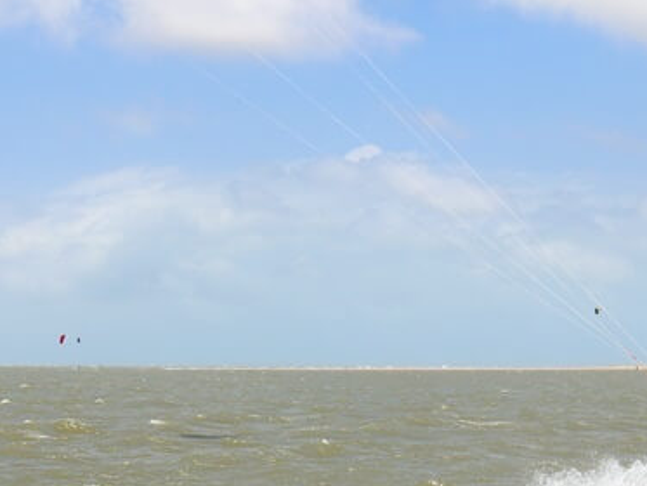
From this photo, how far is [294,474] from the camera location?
23098 millimetres

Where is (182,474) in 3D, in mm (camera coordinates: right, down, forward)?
(-2425, 4071, 23390)

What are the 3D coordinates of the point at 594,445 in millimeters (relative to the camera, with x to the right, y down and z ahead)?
(6627, 4973, 31553)

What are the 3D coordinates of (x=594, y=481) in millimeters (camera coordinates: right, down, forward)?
(4442, 3932, 21147)

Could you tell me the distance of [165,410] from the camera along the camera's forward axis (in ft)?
165

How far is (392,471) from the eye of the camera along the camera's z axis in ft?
78.1

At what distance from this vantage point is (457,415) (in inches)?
1839

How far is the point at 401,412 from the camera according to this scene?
49.7 m

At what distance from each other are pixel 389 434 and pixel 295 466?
395 inches

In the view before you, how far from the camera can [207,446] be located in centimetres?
3030

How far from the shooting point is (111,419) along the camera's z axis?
139 feet

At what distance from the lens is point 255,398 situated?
69.1m

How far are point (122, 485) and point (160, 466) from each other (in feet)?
12.2

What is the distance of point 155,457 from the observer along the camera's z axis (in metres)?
27.3

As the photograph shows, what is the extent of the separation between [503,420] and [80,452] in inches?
705

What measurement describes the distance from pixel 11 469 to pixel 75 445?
20.8 feet
